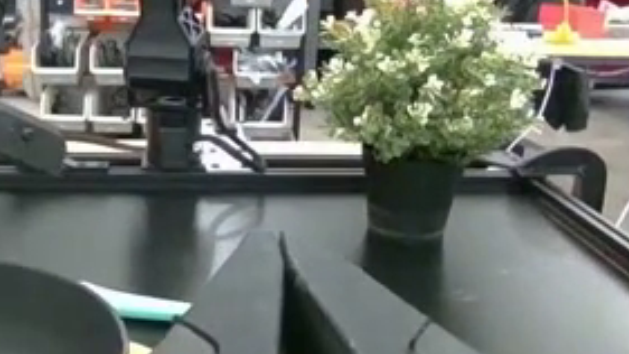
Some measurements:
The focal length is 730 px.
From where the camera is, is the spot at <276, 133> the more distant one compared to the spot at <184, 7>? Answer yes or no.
yes

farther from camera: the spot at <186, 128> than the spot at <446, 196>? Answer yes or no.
yes

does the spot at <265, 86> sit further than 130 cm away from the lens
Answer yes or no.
yes

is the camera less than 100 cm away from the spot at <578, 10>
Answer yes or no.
no

